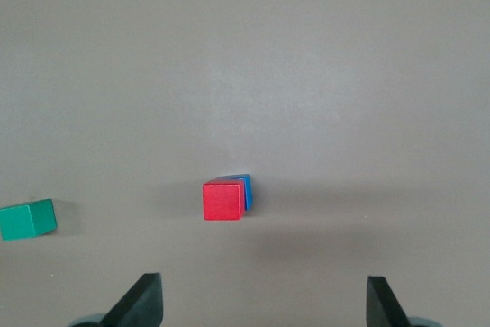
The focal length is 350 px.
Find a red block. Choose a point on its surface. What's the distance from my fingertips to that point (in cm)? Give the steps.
Where the fingertips would meet: at (267, 283), depth ≈ 16.4 cm
Red block: at (222, 195), depth ≈ 45.8 cm
Ahead = object depth - fingertip depth = 45.8 - 16.4 = 29.4 cm
Right of the fingertips ≈ -7.8 cm
Down from the fingertips ≈ -0.9 cm
Straight-line distance = sqrt(ahead^2 + right^2 + down^2) = sqrt(29.4^2 + (-7.8)^2 + (-0.9)^2) = 30.4 cm
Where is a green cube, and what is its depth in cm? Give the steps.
Location: (27, 220)
Opposite edges: (24, 203), (30, 237)
Size in the image = sqrt((30 - 24)^2 + (237 - 203)^2) = 35 px
Actual size ≈ 5.2 cm
Distance = focal length * actual size / size in the image = 350 * 5.2 / 35 = 52.0 cm
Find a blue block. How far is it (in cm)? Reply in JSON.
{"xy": [247, 199], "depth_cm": 51.3}
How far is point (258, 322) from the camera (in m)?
0.569
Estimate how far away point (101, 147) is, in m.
0.552
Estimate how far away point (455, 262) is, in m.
0.563
